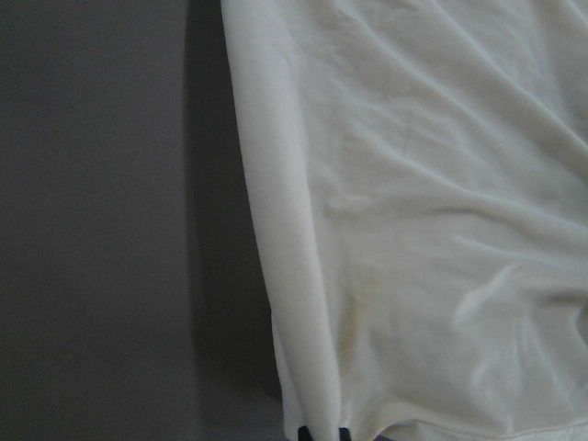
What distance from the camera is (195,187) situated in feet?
0.59

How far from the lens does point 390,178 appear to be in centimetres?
19.8

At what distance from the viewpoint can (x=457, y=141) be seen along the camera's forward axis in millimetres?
211

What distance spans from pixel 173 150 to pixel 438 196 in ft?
0.40

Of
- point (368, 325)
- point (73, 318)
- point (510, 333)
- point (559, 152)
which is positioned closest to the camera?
point (73, 318)

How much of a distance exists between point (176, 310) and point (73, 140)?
0.08 meters

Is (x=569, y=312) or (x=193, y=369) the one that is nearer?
(x=193, y=369)

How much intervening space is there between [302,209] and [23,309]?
0.364 feet

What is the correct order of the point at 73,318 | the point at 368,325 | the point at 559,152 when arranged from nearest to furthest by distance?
1. the point at 73,318
2. the point at 368,325
3. the point at 559,152

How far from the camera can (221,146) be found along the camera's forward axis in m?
0.18

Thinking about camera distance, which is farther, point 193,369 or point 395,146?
point 395,146

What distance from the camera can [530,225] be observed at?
8.56 inches

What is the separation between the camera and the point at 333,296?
18.4cm

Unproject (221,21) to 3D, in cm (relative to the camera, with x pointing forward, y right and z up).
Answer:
(19.2, -3.3, 9.1)

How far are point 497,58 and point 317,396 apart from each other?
190mm

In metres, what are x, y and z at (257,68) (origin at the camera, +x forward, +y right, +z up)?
(0.179, -0.015, 0.065)

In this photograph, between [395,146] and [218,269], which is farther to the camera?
[395,146]

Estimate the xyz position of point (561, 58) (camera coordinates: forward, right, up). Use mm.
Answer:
(236, 148, 91)

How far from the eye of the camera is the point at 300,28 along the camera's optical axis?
0.20 meters

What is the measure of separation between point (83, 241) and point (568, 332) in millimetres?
232

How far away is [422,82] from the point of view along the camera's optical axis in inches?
8.27

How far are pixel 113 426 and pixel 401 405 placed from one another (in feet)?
0.38

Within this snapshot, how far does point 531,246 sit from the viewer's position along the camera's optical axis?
8.51 inches
